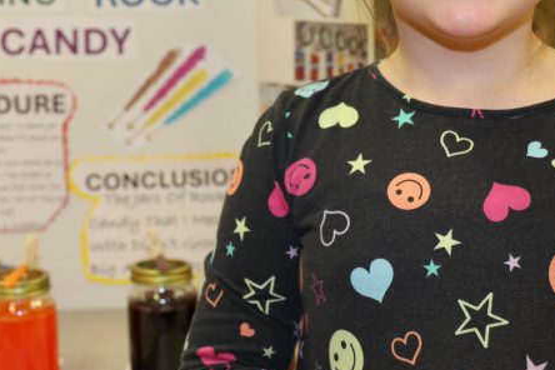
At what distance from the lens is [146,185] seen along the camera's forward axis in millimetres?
1789

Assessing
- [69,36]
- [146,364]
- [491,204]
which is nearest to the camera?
[491,204]

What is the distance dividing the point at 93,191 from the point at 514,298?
42.1 inches

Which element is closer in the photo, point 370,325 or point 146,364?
point 370,325

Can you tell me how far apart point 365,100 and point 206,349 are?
0.89 ft

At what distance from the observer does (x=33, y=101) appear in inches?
68.8

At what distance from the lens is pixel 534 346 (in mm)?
859

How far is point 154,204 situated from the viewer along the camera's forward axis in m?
1.79

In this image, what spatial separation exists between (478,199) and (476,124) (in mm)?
70

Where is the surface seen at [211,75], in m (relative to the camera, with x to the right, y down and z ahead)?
(-0.12, -0.19, 1.76)

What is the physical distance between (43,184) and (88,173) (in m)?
0.08

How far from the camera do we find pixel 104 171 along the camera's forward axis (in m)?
1.78

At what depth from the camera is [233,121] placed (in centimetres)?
178

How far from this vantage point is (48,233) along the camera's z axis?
1791 millimetres

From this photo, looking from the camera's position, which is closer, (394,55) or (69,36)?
(394,55)

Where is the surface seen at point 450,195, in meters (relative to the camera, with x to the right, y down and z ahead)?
(0.15, 0.01, 0.88)

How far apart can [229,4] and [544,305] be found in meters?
1.03

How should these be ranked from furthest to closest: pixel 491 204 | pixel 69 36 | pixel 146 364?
pixel 69 36 > pixel 146 364 > pixel 491 204

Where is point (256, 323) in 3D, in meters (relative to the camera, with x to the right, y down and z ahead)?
(-0.02, 0.13, 0.94)

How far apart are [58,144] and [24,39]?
0.19 meters

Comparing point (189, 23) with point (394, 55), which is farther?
point (189, 23)

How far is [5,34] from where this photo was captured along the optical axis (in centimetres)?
173

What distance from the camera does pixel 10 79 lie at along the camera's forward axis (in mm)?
1740
